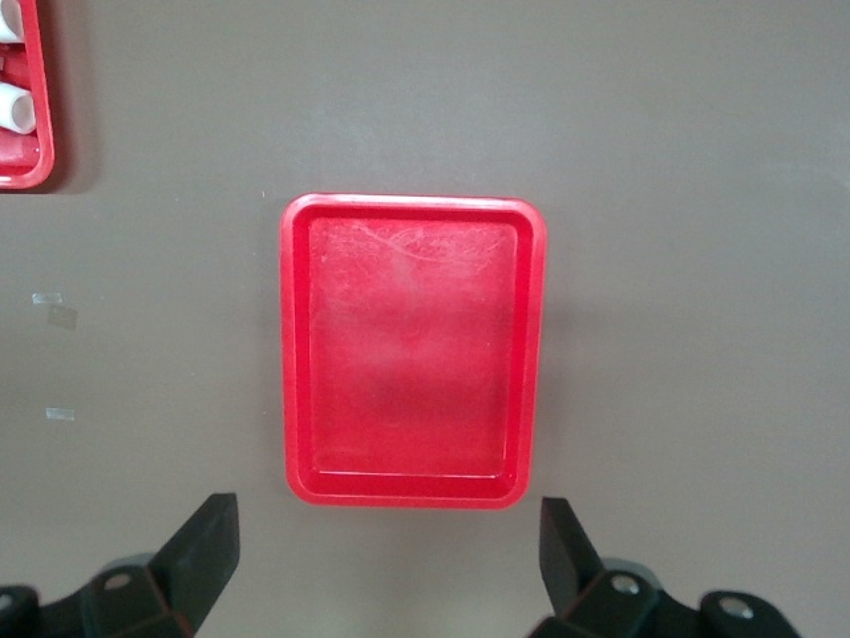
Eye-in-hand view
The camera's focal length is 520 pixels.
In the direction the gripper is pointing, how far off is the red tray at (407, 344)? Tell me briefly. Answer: 39 cm along the approach axis.
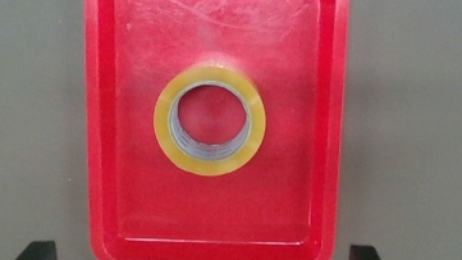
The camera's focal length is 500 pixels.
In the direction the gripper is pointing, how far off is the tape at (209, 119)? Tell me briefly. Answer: 38 cm along the approach axis.
